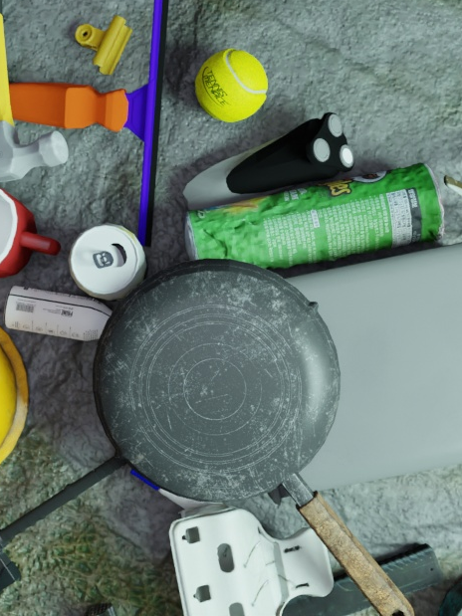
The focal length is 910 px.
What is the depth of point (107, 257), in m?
0.778
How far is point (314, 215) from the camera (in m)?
0.787
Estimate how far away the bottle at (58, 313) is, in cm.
85.3
